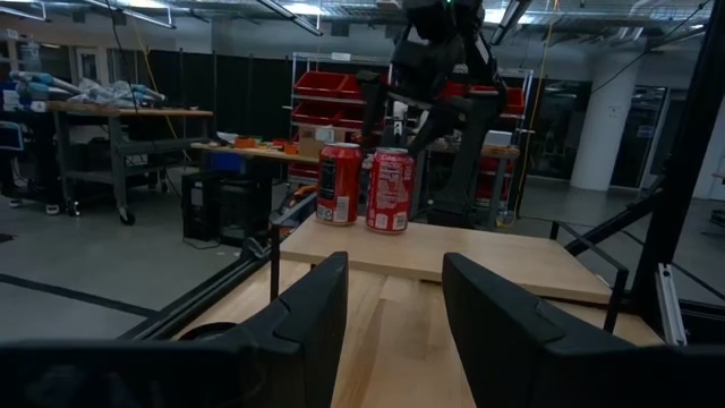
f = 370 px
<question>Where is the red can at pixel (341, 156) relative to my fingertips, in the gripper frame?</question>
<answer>left by 46 millimeters / down by 60 millimeters / forward by 438 millimeters</answer>
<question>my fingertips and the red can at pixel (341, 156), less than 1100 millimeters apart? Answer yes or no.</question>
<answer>yes</answer>
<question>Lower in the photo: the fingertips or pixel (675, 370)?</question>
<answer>pixel (675, 370)</answer>
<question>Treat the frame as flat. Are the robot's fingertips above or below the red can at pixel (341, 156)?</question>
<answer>below</answer>
